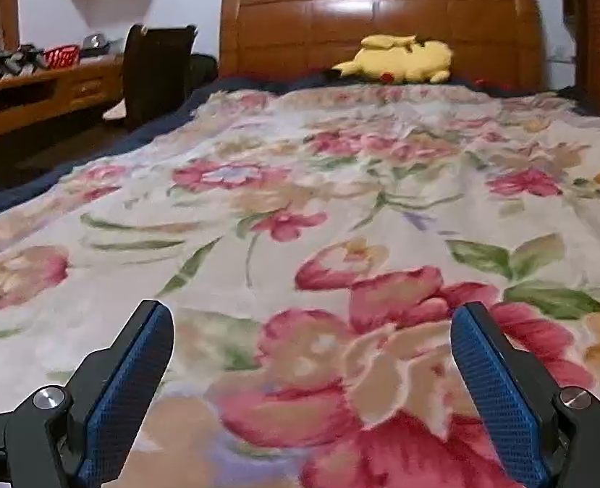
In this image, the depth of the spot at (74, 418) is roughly 0.071 m.
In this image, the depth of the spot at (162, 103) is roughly 1.418 m.
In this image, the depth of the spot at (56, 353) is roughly 0.294 m.
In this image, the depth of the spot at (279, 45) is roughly 1.749 m.
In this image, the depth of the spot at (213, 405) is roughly 0.255 m.
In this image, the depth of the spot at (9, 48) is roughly 1.491 m.
